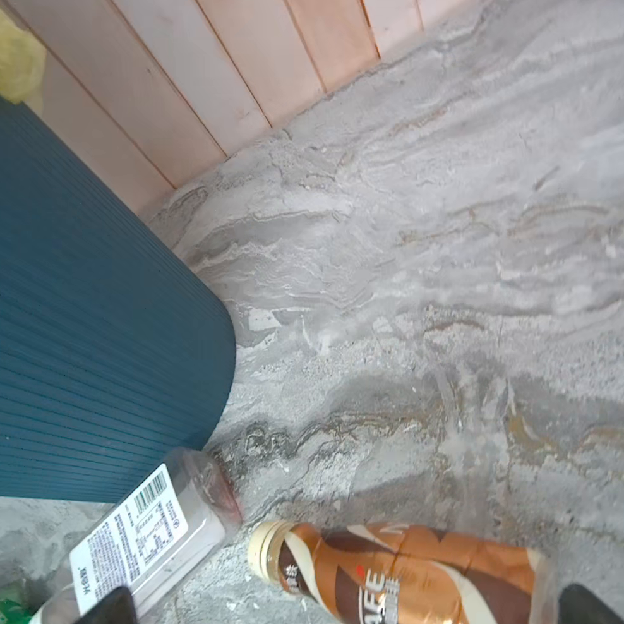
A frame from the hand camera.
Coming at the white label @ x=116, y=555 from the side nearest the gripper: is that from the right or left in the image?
right
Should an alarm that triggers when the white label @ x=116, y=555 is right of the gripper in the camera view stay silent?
yes
